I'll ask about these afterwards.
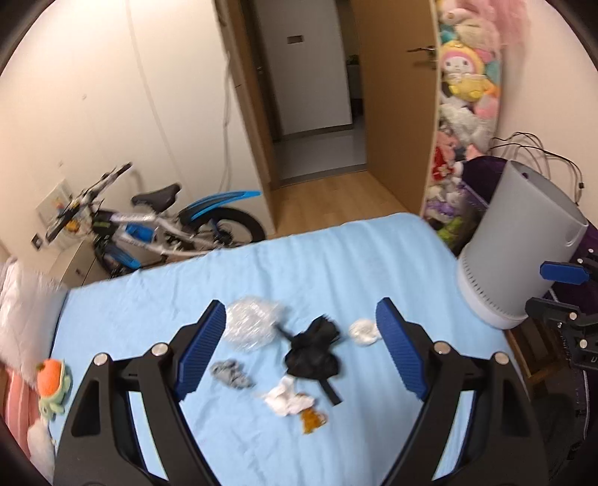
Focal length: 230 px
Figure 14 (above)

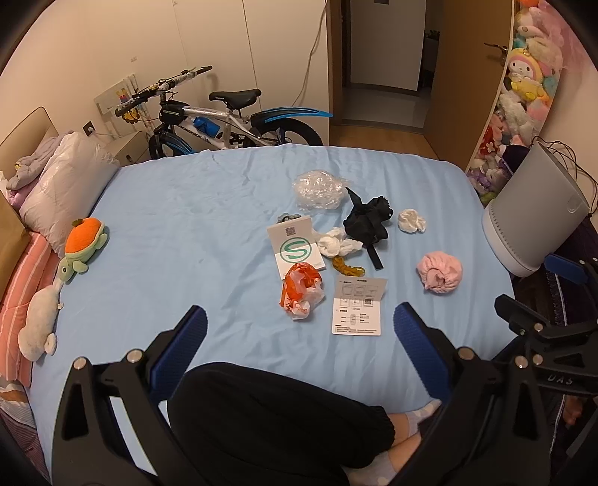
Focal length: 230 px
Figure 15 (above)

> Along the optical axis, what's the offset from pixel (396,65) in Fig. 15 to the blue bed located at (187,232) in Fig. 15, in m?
-1.475
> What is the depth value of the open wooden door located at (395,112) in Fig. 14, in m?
1.072
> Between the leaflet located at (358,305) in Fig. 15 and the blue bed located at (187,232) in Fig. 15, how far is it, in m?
0.440
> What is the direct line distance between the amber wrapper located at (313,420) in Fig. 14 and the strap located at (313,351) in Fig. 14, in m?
0.127
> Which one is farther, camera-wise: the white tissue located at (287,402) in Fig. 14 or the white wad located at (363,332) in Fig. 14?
white wad
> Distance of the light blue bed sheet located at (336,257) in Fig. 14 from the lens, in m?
0.545
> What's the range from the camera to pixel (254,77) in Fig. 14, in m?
1.237
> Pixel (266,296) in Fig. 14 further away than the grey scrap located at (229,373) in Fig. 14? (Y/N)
Y
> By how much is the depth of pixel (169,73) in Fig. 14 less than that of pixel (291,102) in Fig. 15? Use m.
0.440
